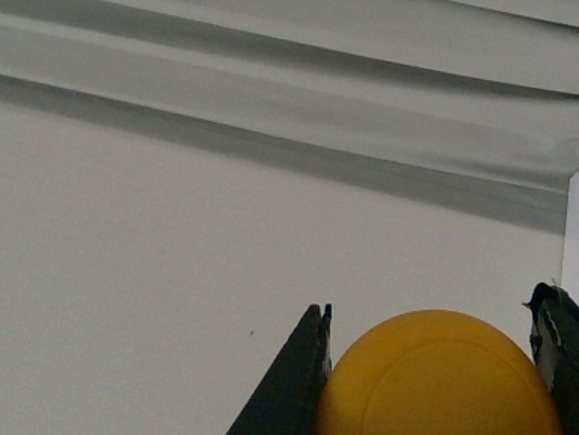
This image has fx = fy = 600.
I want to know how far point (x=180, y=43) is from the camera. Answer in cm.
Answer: around 69.8 centimetres
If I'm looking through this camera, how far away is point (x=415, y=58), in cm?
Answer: around 63.0 centimetres
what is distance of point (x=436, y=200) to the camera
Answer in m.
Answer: around 0.875 metres
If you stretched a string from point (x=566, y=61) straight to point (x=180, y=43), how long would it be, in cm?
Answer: around 42.9 centimetres
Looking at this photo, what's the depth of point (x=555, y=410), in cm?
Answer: around 8.4 centimetres
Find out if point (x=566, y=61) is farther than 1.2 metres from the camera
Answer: no
